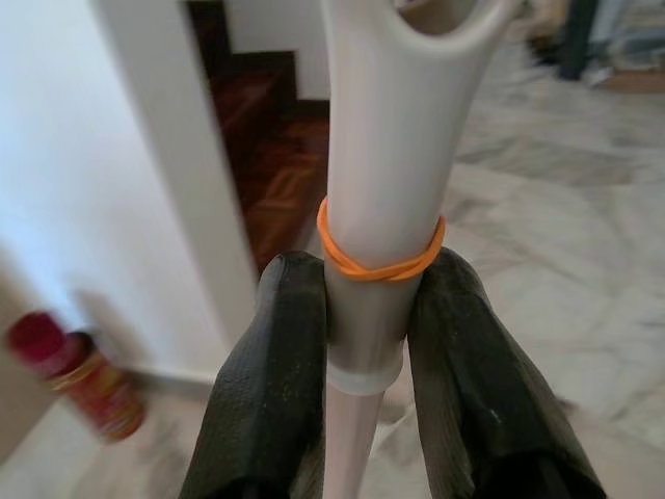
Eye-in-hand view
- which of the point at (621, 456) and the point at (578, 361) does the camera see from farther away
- the point at (578, 361)
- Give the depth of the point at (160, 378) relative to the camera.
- approximately 91.0 cm
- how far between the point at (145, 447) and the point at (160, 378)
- approximately 13.4 cm
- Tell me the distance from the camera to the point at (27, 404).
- approximately 89.4 cm
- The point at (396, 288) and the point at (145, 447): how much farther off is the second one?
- approximately 78.4 cm
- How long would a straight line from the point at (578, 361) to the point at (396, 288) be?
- approximately 100.3 cm
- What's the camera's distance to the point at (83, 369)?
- approximately 77.1 cm
